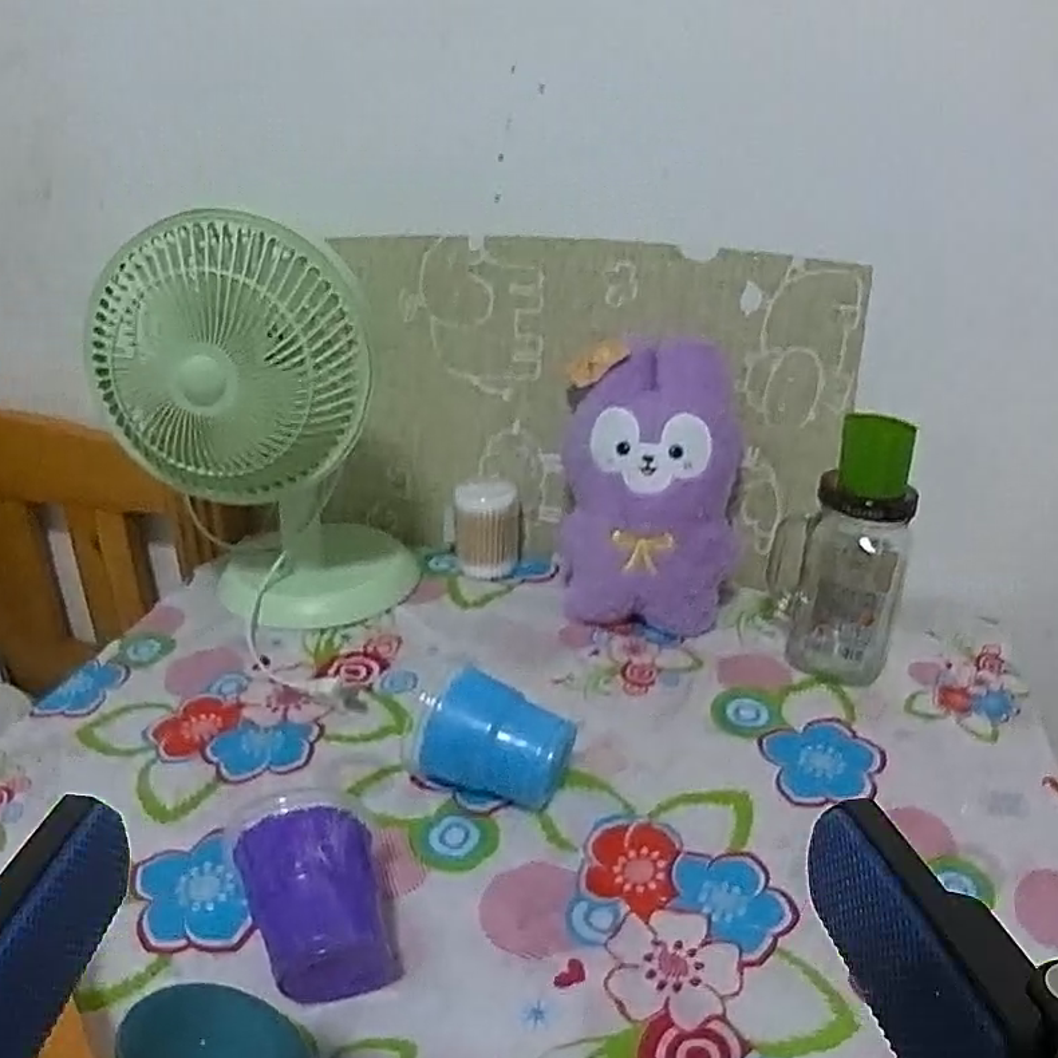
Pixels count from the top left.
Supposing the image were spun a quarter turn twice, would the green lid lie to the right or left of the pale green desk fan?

Left

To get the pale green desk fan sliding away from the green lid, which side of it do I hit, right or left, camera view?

Right

